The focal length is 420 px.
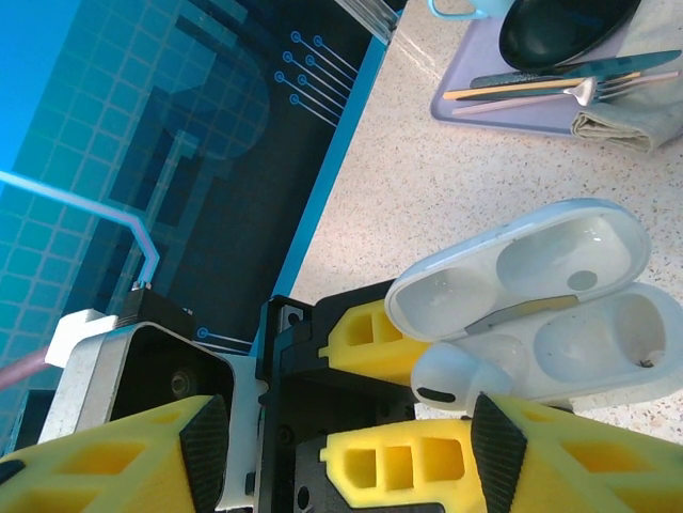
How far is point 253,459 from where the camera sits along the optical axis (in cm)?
14.3

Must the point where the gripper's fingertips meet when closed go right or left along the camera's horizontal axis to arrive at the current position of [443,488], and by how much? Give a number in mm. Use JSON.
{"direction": "right", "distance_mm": 23}

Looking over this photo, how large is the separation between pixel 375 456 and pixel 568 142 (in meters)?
0.403

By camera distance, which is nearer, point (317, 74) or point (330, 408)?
point (330, 408)

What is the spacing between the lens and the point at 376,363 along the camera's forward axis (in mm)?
129

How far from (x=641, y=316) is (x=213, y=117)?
668mm

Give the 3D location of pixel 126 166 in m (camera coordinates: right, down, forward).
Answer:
(-0.311, -0.136, 0.596)

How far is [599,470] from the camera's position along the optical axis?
0.070 meters

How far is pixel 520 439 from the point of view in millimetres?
69

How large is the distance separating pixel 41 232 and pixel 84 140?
13.6 centimetres

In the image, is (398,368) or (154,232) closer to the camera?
(398,368)

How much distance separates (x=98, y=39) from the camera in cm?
55.0

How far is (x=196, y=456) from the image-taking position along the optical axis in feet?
0.252

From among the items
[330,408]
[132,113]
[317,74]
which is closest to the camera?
[330,408]

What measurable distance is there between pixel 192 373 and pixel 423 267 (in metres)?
0.072

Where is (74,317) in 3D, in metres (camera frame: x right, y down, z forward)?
(-0.087, 0.019, 0.134)

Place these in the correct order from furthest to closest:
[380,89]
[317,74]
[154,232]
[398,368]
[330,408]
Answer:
[317,74]
[380,89]
[154,232]
[330,408]
[398,368]

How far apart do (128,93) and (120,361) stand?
598 millimetres

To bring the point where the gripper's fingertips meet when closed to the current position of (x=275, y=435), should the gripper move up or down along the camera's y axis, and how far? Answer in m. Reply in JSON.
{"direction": "down", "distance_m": 0.023}

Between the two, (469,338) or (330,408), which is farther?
(330,408)

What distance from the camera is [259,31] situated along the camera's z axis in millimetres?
666

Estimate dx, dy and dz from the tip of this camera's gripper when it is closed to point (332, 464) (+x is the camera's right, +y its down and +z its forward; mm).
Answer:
(-4, 22, 24)

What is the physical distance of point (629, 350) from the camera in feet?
0.288

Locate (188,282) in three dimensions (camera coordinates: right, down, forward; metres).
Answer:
(-0.251, 0.035, 0.676)

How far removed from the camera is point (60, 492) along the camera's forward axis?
5.7 cm

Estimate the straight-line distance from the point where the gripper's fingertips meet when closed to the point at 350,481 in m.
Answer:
0.031

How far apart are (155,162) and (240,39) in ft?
0.778
